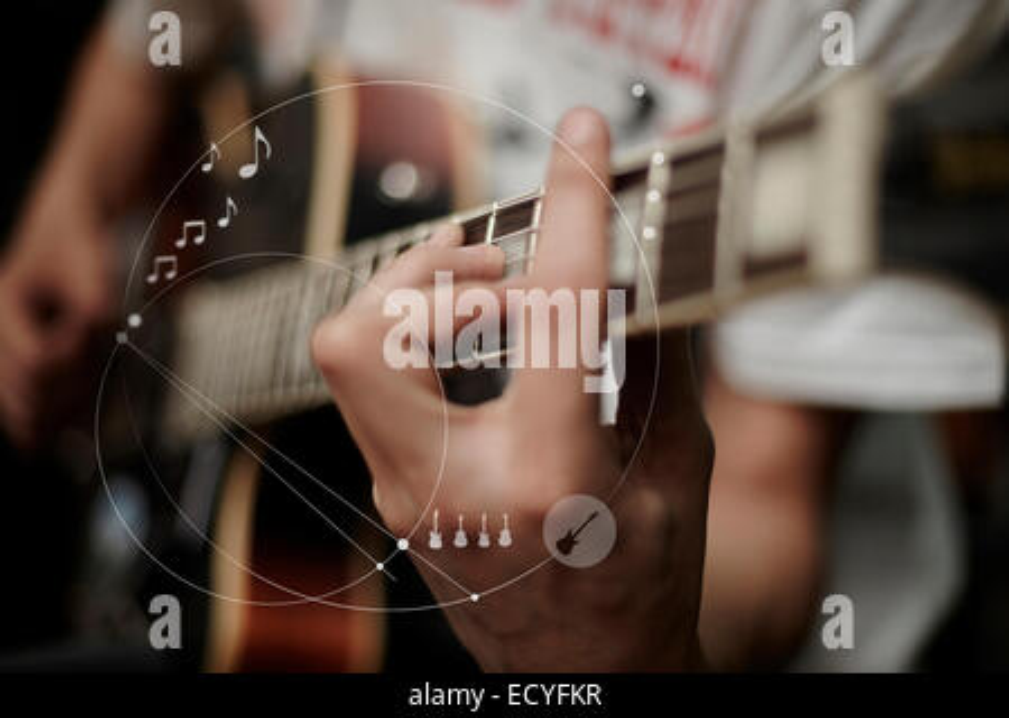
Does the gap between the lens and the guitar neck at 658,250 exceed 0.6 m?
Yes.
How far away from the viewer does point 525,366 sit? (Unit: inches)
Maybe 32.5 in.
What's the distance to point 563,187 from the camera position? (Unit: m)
It's roughly 0.823 m from the lens.
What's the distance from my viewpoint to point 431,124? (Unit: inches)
Looks like 38.8 in.
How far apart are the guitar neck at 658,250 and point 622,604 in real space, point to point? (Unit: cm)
My estimate is 17.5 cm.
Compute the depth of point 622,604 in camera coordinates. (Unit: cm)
Close to 83.7 cm.
